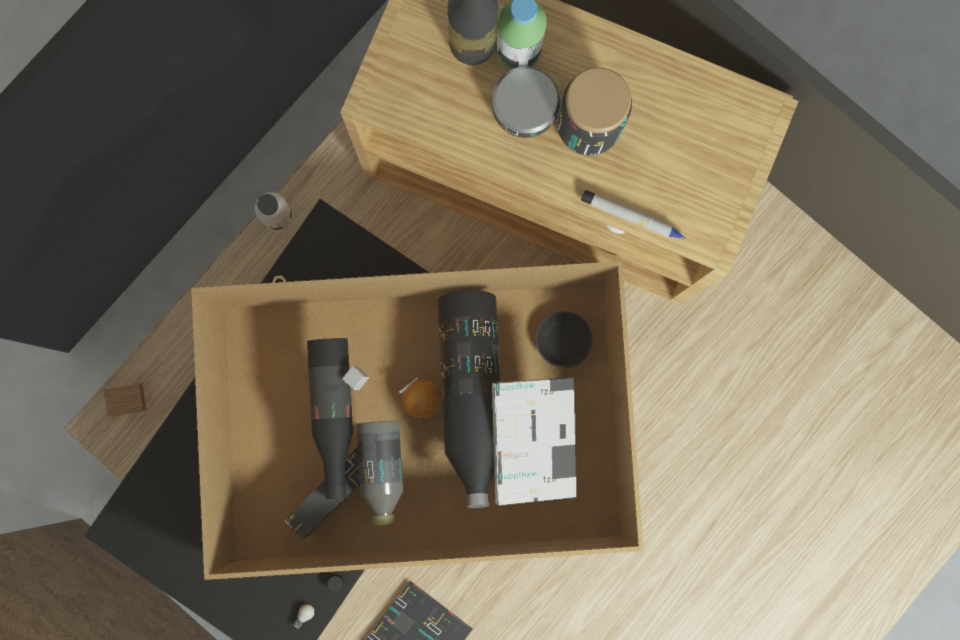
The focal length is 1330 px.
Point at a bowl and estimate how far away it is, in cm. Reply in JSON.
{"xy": [564, 339], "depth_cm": 206.0}
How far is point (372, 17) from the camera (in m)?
2.81
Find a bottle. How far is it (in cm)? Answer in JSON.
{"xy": [330, 409], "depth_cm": 191.8}
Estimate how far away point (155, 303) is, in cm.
275.6
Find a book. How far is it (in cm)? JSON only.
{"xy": [534, 440], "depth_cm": 190.1}
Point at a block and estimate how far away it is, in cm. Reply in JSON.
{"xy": [124, 400], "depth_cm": 203.1}
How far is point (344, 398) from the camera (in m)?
1.93
